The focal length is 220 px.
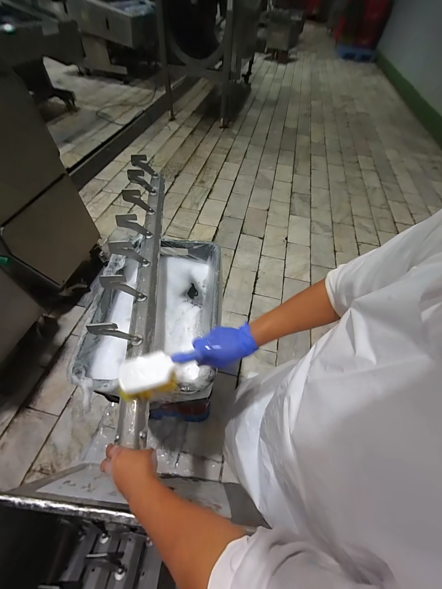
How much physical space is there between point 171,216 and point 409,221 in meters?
2.184

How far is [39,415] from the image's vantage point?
42.13 inches

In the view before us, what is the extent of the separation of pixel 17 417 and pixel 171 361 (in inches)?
44.25

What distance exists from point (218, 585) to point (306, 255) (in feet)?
5.809

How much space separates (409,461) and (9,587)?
0.932 m

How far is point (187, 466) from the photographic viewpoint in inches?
39.04

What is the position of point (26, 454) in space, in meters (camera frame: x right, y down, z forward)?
(-0.851, 0.701, 0.984)

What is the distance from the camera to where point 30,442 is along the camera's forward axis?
101.0 centimetres

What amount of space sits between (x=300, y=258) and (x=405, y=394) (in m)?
1.675

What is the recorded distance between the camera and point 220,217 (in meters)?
1.950

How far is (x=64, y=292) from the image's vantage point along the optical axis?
1342 millimetres

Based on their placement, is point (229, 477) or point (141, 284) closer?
point (141, 284)

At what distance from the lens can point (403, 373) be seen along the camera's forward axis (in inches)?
6.96

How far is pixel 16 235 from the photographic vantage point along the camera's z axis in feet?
4.151

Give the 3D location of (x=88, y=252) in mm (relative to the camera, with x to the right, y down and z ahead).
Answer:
(-909, -286, 1545)

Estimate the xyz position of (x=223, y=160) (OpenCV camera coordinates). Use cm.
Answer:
(2.8, -151.8, 253.7)

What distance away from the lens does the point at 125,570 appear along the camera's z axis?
1.951 ft

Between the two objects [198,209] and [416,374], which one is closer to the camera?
[416,374]

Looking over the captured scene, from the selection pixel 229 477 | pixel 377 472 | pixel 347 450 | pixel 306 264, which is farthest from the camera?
pixel 306 264

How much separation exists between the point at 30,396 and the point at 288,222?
209.8 cm

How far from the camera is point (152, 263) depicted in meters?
0.700

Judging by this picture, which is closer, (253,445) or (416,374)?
(416,374)

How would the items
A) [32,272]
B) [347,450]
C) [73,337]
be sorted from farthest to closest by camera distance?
[73,337] > [32,272] > [347,450]
